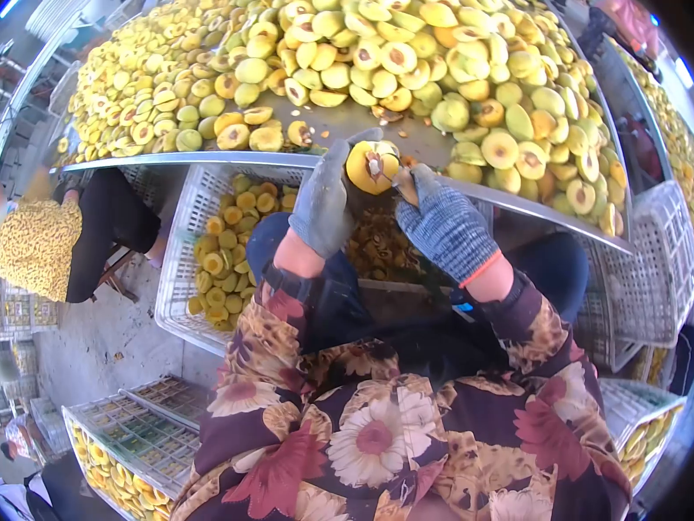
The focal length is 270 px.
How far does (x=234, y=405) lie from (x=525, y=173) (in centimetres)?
52.9

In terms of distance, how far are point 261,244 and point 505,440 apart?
390mm

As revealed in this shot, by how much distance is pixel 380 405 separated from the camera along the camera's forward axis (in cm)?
22.4

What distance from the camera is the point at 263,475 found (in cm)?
14.4

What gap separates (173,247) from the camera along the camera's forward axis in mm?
608

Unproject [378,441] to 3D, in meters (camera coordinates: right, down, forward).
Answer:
(0.029, 0.150, 0.184)

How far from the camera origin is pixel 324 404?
26.4 centimetres

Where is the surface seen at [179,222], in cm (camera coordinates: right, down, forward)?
(-45.2, -10.6, 61.4)

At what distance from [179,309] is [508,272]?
2.636 ft

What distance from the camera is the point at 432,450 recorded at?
0.17m

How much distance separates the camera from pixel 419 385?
23.9cm

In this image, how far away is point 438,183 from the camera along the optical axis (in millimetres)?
262

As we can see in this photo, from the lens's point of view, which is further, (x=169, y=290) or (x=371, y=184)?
(x=169, y=290)

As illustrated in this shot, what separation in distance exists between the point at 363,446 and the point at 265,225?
0.33m

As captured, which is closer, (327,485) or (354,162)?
(327,485)

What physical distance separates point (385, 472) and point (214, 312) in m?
0.68

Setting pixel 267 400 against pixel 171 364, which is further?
pixel 171 364

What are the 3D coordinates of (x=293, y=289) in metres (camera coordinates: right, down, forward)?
(-0.059, 0.032, 0.290)

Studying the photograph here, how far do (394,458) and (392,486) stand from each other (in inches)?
1.86

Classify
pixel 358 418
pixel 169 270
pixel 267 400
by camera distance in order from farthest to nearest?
pixel 169 270, pixel 267 400, pixel 358 418

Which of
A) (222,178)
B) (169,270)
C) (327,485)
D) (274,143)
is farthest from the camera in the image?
(222,178)

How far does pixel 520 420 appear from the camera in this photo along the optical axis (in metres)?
0.18

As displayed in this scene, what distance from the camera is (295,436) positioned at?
0.624 feet
